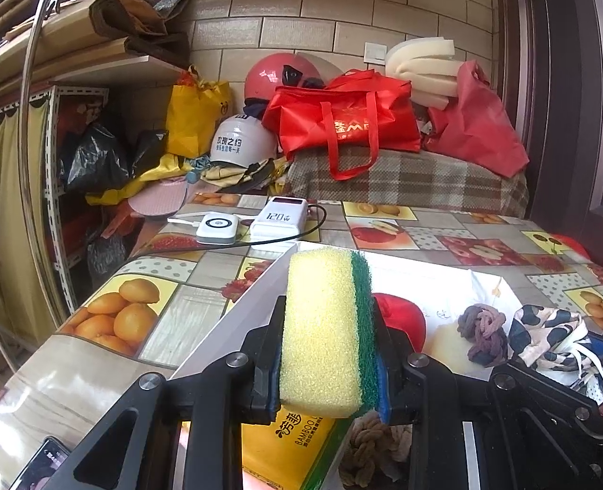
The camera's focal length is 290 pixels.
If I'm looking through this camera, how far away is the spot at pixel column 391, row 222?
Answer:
around 55 cm
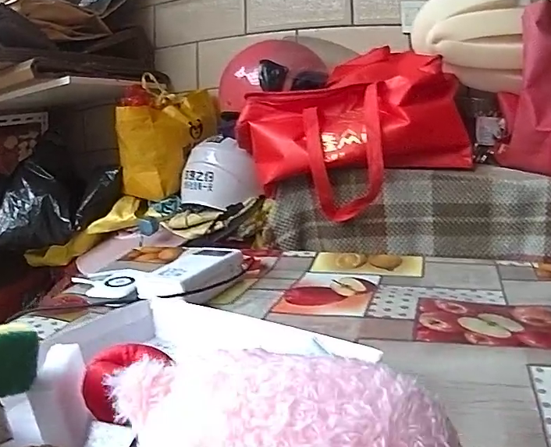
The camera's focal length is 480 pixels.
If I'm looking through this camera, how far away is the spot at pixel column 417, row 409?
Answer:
around 9 cm
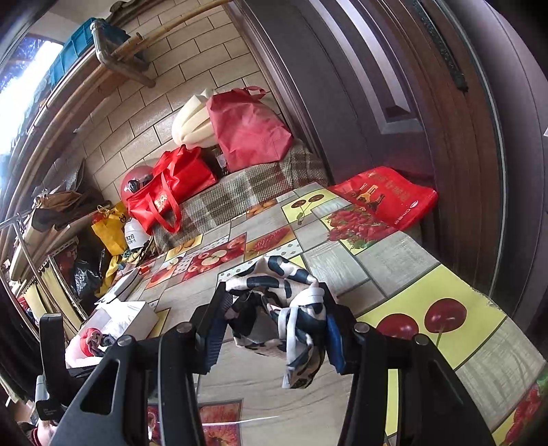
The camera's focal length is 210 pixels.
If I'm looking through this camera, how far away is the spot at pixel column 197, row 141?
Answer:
around 79 cm
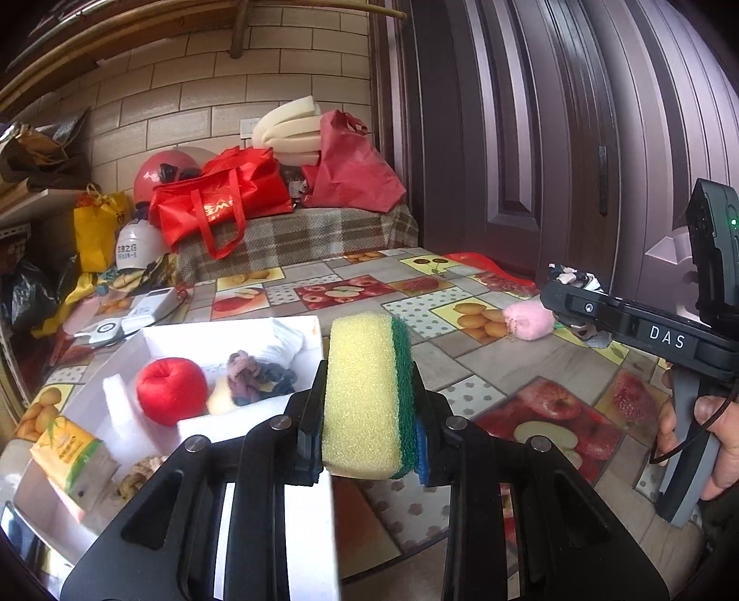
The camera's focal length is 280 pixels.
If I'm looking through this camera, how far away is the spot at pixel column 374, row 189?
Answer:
around 78 cm
